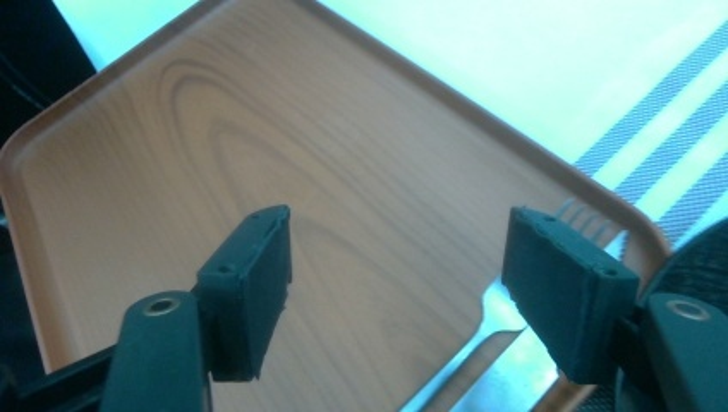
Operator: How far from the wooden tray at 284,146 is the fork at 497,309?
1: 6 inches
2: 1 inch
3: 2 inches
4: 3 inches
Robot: 1
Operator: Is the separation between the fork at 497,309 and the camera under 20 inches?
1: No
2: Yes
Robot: 2
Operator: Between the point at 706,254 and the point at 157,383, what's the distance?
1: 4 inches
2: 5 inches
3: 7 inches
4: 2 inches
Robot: 3
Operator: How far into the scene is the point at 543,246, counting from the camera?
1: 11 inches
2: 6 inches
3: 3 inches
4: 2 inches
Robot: 3
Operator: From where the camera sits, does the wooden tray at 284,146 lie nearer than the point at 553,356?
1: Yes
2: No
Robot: 2
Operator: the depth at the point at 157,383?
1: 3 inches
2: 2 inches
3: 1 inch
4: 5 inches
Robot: 2
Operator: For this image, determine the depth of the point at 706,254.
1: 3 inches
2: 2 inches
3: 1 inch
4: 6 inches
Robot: 4
